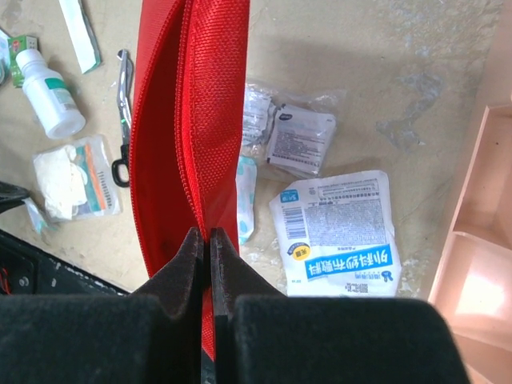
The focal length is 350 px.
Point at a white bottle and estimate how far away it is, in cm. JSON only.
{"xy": [62, 119], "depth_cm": 37.5}
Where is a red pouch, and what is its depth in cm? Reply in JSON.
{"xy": [191, 52], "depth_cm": 11.4}
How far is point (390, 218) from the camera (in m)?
0.27
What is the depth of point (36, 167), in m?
0.45
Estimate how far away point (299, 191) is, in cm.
29.5
